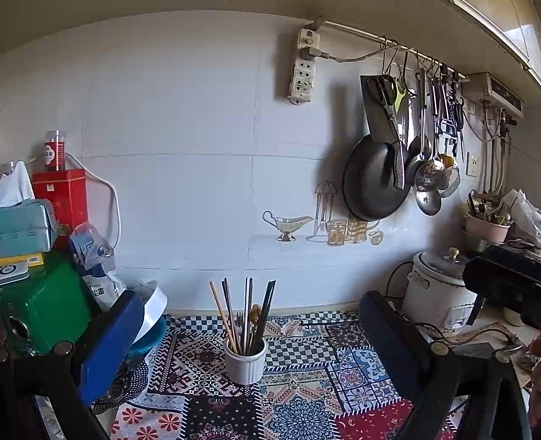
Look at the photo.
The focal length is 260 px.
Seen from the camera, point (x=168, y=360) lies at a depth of 52 cm.
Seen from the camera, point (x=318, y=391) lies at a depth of 47 cm.
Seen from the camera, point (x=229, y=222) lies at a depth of 63 cm.
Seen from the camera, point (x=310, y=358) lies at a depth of 57 cm.
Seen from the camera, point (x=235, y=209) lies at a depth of 63 cm.
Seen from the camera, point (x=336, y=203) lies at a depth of 68 cm.
